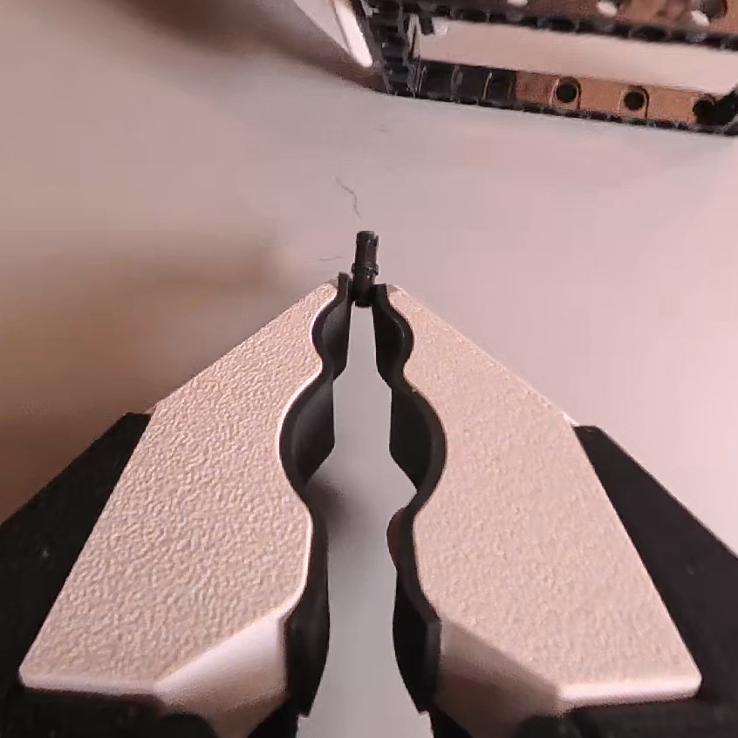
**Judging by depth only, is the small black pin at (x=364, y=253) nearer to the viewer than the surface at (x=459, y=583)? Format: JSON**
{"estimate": false}

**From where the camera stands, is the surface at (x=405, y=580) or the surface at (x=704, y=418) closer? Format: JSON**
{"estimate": "surface at (x=405, y=580)"}

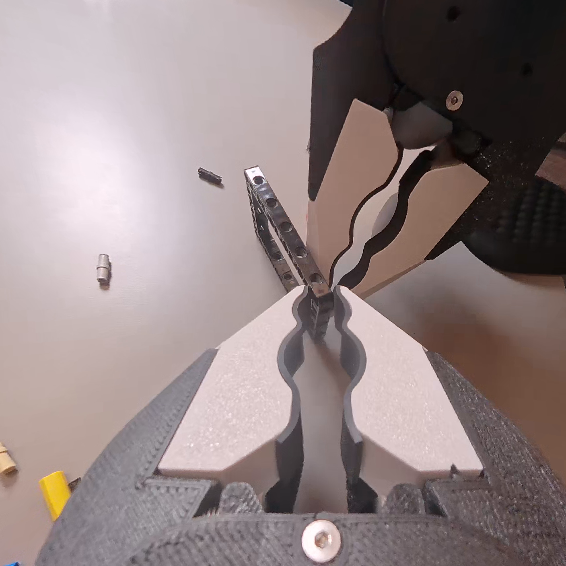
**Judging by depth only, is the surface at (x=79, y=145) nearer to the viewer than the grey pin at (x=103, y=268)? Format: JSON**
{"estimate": false}

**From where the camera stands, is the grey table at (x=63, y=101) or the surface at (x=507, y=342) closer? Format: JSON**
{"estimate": "surface at (x=507, y=342)"}

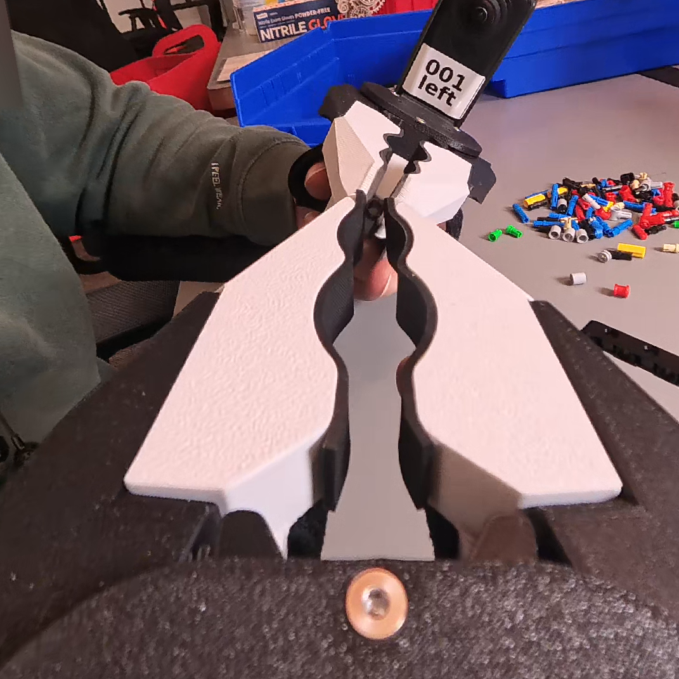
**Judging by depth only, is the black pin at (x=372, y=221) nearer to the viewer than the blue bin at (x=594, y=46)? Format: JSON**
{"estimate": true}

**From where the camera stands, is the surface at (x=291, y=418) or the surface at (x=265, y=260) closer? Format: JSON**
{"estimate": "surface at (x=291, y=418)"}

